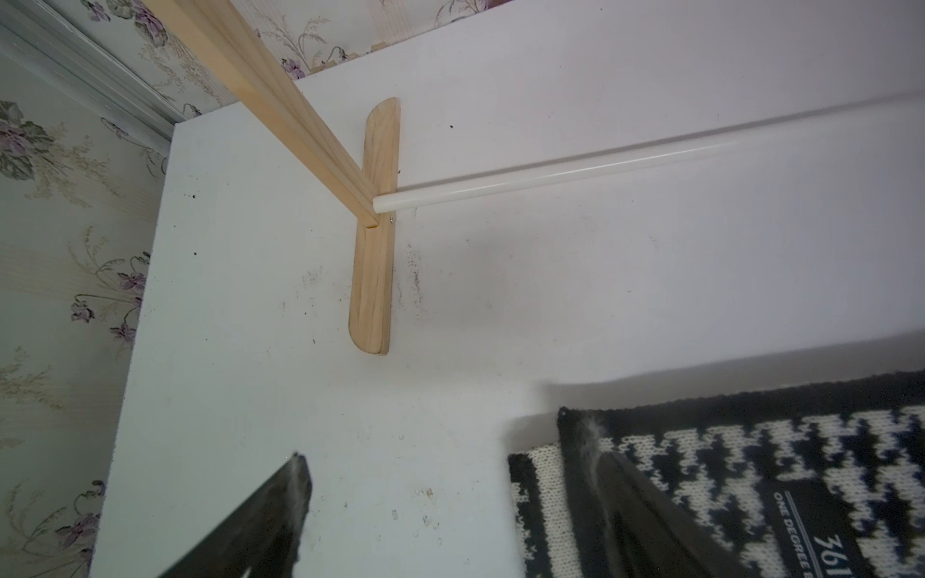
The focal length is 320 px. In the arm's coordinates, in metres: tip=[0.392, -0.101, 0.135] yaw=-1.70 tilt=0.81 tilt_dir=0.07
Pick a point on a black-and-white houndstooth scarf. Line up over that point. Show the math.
Black-and-white houndstooth scarf: pixel (839, 450)
Where the gripper would land: (497, 430)
Offset right in the image ≈ 0.166 m
Offset up in the image ≈ -0.006 m
Image right, in the arm's axes = (cos(yaw), sin(yaw)) = (cos(-1.70), sin(-1.70)) = (-0.129, -0.992)
Image up, in the arm's axes = (-sin(yaw), cos(yaw)) = (0.992, -0.129)
Move = offset right × image right + offset up × image up = 0.166 × (-0.129, -0.992) + (-0.006) × (0.992, -0.129) = (-0.027, -0.164) m
Target = tip + move = (0.392, -0.101) + (-0.027, -0.164) = (0.365, -0.265) m
Distance to move = √((-0.027)² + (-0.164)²) = 0.166 m
Lined up to begin with (within 0.02 m)? 0.166 ≥ 0.02, so no
